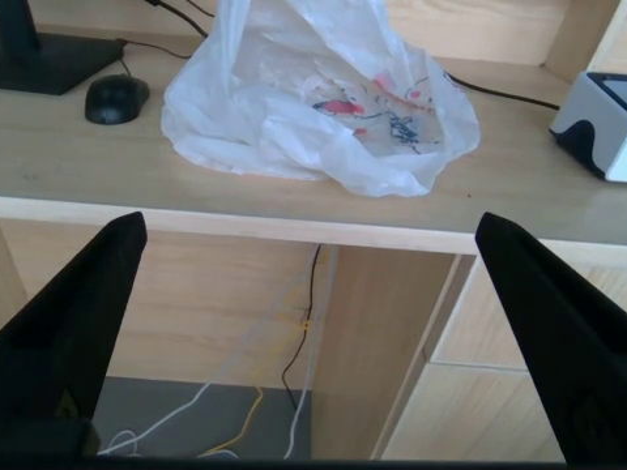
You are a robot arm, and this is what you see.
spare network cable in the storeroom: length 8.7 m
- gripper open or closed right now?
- Open, jaws wide apart
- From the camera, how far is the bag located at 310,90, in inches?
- around 19.8in
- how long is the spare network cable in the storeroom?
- The spare network cable is 8.7 m long.
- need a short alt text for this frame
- Plastic bag on a wooden desk
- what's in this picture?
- A wrist or gripper camera view of a light wooden desk with a white plastic bag, a black mouse and a white and dark device on it, with cables hanging below and two black gripper jaws at the sides.
